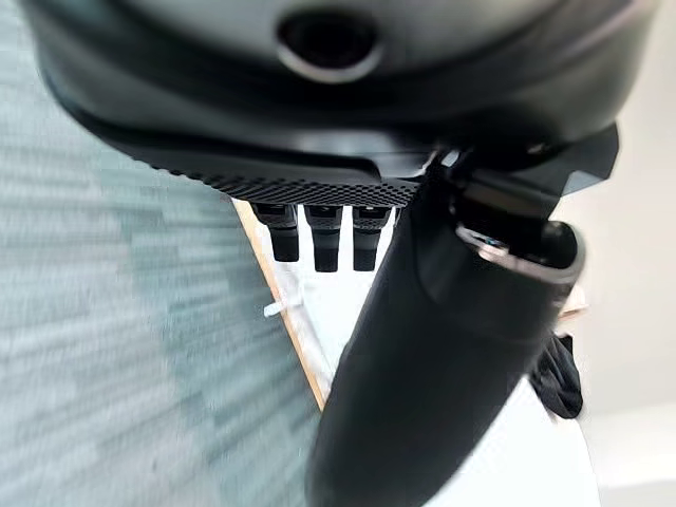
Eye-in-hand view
depth at point <448, 375>	6.2 cm
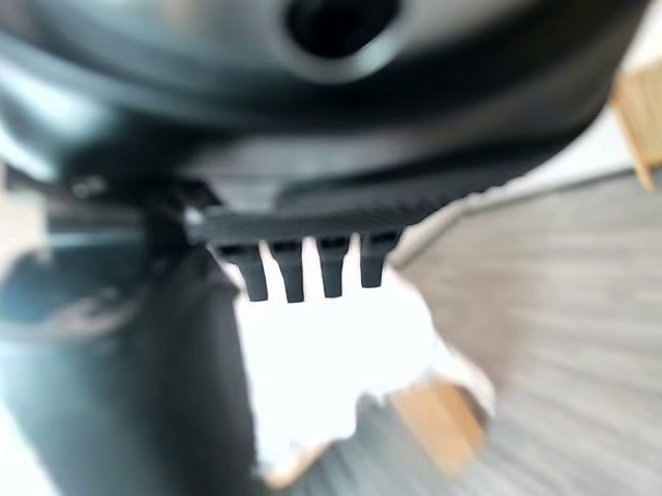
depth at point <330, 219>	7.5 cm
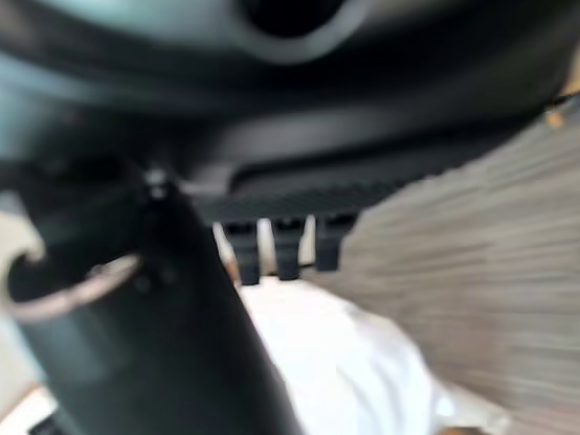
depth at point <59, 65>	5.0 cm
